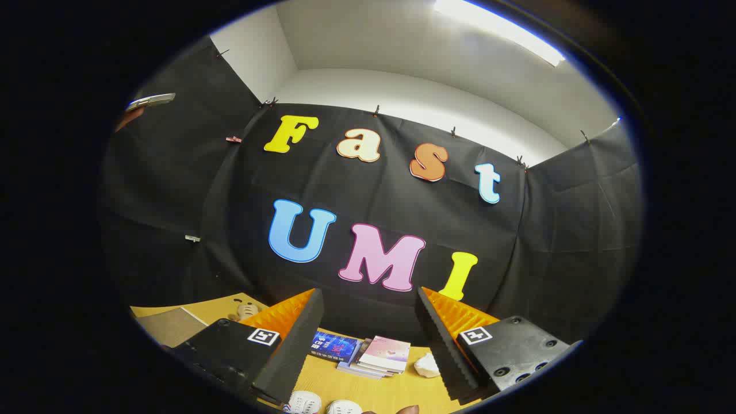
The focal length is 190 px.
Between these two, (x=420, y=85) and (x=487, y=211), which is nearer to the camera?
(x=487, y=211)

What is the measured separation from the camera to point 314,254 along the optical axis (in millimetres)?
851

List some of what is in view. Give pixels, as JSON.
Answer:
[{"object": "yellow table", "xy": [379, 391]}, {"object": "grey mat", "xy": [169, 326]}]

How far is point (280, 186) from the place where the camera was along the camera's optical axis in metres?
0.945

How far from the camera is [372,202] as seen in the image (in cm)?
89.8

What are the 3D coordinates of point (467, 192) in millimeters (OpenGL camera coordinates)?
(495, 130, -898)

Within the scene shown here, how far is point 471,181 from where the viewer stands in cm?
91.3

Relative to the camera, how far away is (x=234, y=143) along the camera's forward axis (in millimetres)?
1001

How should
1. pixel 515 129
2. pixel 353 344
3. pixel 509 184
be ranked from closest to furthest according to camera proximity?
pixel 353 344, pixel 509 184, pixel 515 129

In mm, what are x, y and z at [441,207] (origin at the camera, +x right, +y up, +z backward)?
(335, 38, -886)

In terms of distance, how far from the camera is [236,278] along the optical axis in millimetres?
851

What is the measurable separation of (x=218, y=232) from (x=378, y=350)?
44.65 inches

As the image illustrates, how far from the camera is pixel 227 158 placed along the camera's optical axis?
0.966 metres

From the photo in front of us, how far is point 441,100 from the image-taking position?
115.9cm

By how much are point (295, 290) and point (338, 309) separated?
9.49 inches

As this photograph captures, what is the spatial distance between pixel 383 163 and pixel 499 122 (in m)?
1.155

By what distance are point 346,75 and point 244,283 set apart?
2.067 m

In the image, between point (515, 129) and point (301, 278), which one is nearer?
point (301, 278)
